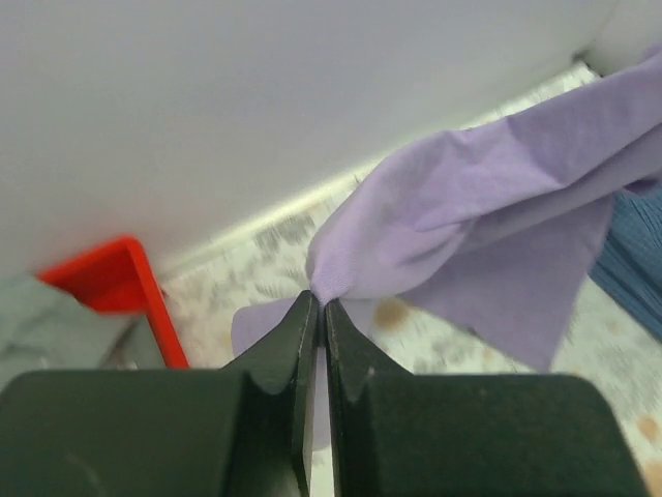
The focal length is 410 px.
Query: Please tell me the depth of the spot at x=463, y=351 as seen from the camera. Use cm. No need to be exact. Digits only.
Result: 46
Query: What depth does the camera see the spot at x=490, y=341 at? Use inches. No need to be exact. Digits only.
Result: 18
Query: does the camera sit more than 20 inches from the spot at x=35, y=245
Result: No.
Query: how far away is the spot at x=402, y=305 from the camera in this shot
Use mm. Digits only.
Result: 485
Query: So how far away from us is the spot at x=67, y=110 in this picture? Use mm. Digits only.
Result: 313
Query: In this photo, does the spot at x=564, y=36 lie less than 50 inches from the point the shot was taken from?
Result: Yes.
